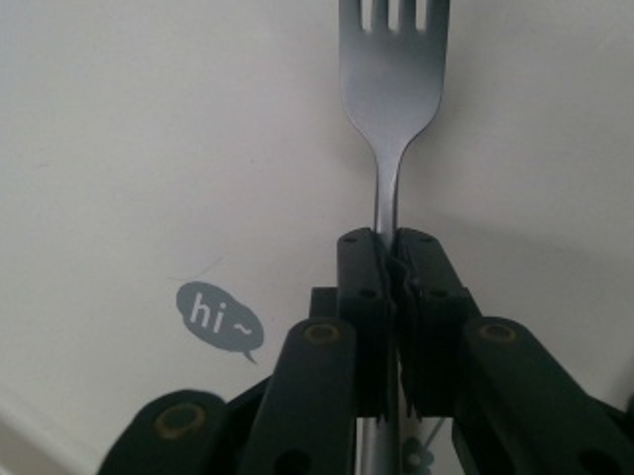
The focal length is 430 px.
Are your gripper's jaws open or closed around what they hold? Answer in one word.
Closed

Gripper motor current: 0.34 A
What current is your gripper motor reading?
My gripper motor current reads 0.34 A.

Would the silver metal fork seen at <391, 76> be farther from the viewpoint than the spot at pixel <66, 315>?
No

How far into the scene is the spot at pixel <2, 428>, counting from the camera (mm)?
~166 mm

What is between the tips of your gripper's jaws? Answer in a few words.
The handle of a fork

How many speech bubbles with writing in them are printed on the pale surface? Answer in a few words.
Just one

Roughly how far is the spot at pixel <84, 234> from the silver metal fork seen at <391, 76> in the actual scene (mm)?
~119 mm

